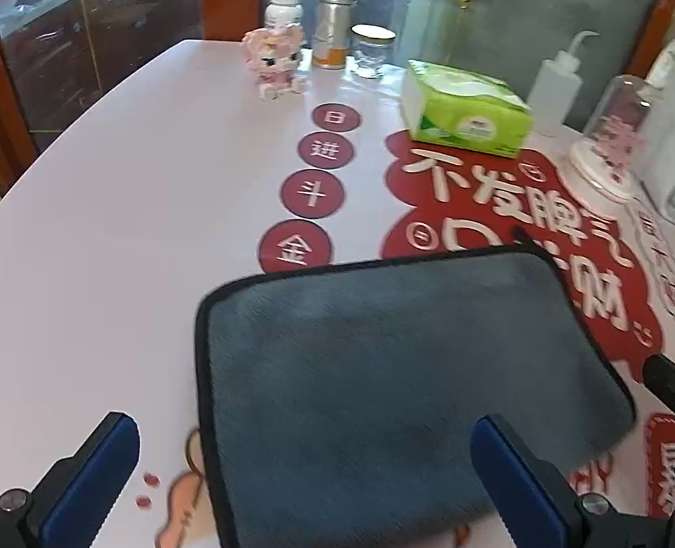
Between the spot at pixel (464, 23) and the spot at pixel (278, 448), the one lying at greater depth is the spot at pixel (464, 23).
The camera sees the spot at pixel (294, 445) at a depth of one hundred ninety-six millimetres.
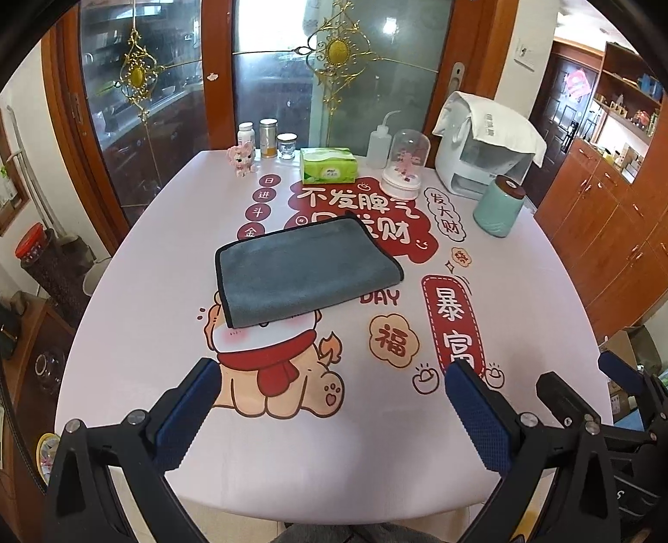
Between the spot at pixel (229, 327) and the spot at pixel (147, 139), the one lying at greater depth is the spot at pixel (147, 139).
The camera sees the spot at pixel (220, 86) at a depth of six hundred three millimetres.
